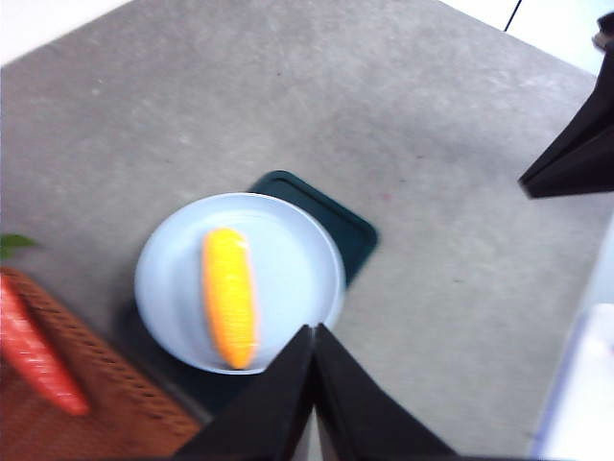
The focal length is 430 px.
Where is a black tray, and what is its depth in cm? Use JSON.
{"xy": [205, 393], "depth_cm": 40.4}
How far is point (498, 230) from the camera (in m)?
0.548
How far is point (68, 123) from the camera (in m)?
0.566
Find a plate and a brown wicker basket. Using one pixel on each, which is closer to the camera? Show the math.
Plate: pixel (295, 258), depth ≈ 48.9 cm
Brown wicker basket: pixel (135, 422), depth ≈ 35.1 cm
Comparison: 35.1 < 48.9
Answer: brown wicker basket
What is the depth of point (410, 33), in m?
0.766
